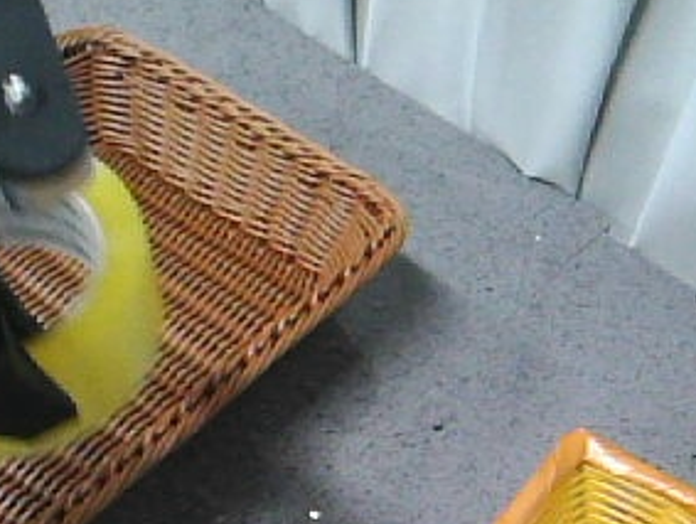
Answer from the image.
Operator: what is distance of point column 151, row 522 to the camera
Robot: Estimated at 55.6 centimetres.
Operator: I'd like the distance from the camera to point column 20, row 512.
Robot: Approximately 53.8 centimetres.
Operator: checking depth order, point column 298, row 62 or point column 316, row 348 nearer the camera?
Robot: Point column 316, row 348, I think.
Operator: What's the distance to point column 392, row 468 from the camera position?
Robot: Roughly 58.7 centimetres.
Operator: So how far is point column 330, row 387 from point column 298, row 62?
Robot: Close to 26.7 centimetres.
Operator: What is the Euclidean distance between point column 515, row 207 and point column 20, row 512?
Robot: Straight line: 34.0 centimetres.
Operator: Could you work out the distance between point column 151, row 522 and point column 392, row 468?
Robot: Close to 11.8 centimetres.
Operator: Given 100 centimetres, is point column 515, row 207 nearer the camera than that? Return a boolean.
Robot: true
